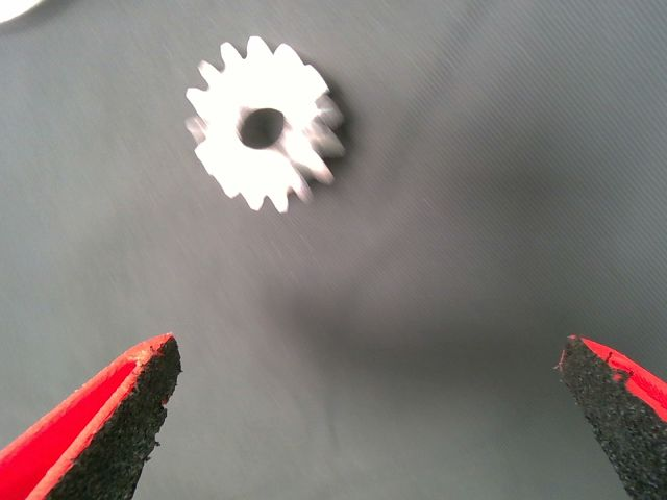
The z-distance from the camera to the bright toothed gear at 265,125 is 11 cm.
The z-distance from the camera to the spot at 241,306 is 15 cm.
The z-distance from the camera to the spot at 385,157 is 13 cm.
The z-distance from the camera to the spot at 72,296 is 16 cm.
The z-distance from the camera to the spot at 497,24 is 11 cm.
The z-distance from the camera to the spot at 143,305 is 16 cm.
